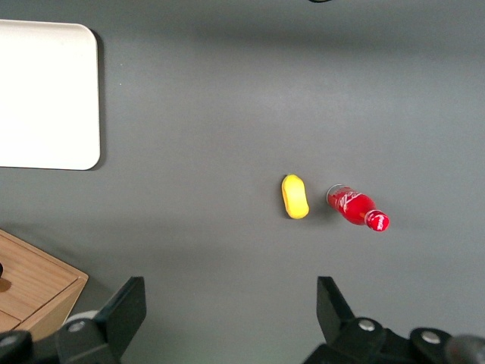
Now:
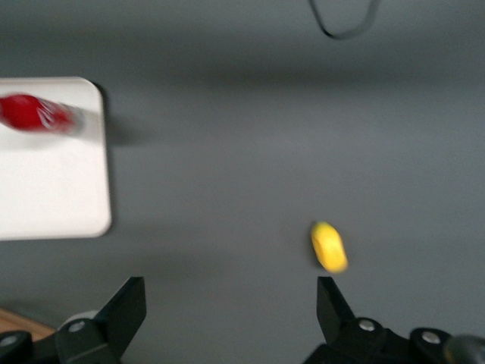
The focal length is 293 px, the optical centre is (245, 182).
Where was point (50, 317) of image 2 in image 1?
[43, 241]
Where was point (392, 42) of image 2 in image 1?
[372, 11]
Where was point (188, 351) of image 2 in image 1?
[163, 282]
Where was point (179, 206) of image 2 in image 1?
[163, 150]
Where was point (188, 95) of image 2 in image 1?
[177, 47]
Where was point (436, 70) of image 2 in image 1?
[410, 41]
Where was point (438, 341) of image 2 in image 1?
on the gripper
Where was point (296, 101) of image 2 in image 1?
[276, 61]
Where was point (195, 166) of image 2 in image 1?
[179, 114]
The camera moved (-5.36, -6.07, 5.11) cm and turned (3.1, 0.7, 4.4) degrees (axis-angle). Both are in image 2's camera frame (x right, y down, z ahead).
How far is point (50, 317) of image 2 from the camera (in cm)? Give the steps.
Same point in image 1: (43, 241)
Lens distortion: small
Without the rotation = (43, 241) rotated by (-3.1, -0.7, -4.4) degrees = (41, 274)
Parallax in y = 274 - 317 = -43 px
Pixels from centre = 274 - 182 = 92 px
Depth = (focal length * move down - pixels from centre * move ahead) / parallax = (293 * (-6.07) - 92 * 5.11) / (-43) = (-1778.51 - 470.12) / (-43) = -2248.63 / (-43) = 52.3 cm
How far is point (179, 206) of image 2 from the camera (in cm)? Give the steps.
Same point in image 1: (163, 150)
Lens distortion: small
Without the rotation = (163, 150) rotated by (-3.1, -0.7, -4.4) degrees = (158, 172)
Parallax in y = 172 - 206 = -34 px
Pixels from centre = 172 - 182 = -10 px
Depth = (focal length * move down - pixels from centre * move ahead) / parallax = (293 * (-6.07) - (-10) * 5.11) / (-34) = (-1778.51 - (-51.1)) / (-34) = -1727.41 / (-34) = 50.8 cm
